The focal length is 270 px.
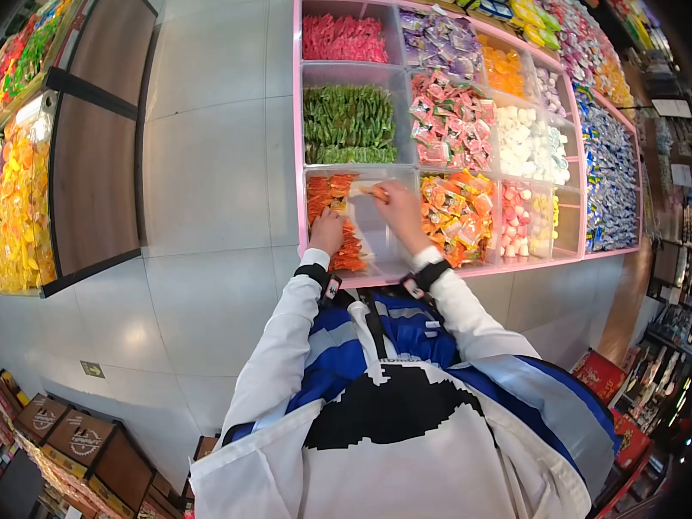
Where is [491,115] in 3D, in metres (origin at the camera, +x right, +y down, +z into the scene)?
(0.389, -0.379, 0.547)

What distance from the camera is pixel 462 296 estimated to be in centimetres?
40.1

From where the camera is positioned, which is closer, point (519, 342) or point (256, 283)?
point (519, 342)

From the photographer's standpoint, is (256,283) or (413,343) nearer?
(413,343)

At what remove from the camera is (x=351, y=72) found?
22.54 inches

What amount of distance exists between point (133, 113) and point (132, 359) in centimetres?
153.1

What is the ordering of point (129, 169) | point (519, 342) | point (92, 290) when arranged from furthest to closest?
1. point (92, 290)
2. point (129, 169)
3. point (519, 342)

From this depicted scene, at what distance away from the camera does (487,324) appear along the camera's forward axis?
1.227ft

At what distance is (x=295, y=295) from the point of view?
1.416 ft

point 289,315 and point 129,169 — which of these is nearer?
point 289,315

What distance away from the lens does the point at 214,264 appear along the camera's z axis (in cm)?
130.1

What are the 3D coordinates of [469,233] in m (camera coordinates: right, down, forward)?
(0.306, -0.063, 0.603)

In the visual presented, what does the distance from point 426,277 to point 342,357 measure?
195mm

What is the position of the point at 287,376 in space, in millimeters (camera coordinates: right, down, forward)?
(-74, 151, 314)

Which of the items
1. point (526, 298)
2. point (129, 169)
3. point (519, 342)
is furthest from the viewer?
point (526, 298)

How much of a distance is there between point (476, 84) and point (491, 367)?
26.71 inches

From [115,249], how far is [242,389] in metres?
1.149

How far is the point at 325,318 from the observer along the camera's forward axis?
49.9 centimetres

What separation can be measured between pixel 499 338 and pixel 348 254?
1.335 ft

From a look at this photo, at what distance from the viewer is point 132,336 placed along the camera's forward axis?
1249mm

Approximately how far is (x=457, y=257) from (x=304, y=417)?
1.789 ft

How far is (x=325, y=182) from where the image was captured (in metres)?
0.618

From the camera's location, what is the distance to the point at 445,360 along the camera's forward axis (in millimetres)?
407
